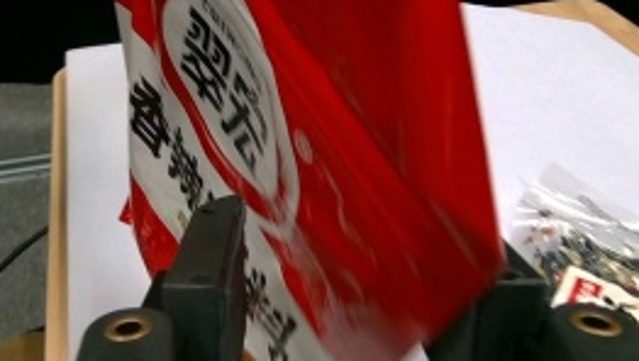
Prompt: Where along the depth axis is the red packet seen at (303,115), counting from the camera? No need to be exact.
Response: 8 centimetres

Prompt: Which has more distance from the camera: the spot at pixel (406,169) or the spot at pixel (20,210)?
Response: the spot at pixel (20,210)

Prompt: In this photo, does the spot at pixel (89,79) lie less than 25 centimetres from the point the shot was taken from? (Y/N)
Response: N

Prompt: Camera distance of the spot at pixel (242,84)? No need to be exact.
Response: 10 centimetres

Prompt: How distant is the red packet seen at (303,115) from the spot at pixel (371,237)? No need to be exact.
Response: 2 centimetres

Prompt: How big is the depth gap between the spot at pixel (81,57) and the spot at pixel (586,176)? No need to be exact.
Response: 7 centimetres

